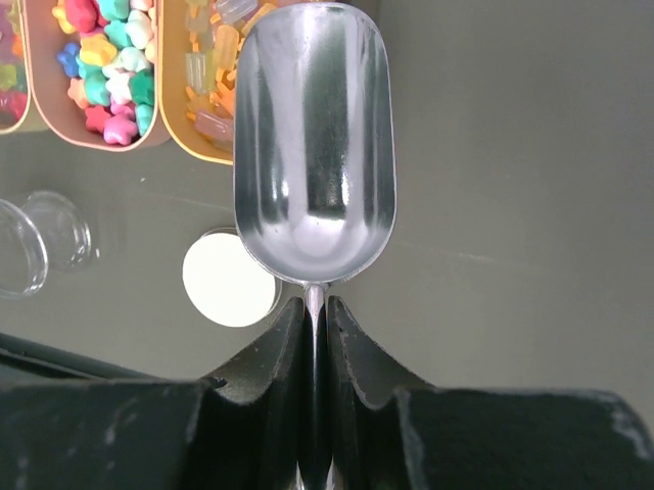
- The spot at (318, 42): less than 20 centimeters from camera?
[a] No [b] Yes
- b
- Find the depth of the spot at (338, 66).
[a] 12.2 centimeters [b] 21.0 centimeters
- a
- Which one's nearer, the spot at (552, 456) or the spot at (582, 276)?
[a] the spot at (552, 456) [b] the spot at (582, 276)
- a
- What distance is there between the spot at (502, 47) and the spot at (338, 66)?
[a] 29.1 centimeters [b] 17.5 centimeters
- b
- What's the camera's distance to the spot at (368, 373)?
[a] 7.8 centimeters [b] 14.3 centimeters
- a
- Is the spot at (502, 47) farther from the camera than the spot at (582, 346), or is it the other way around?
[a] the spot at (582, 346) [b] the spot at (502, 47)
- a
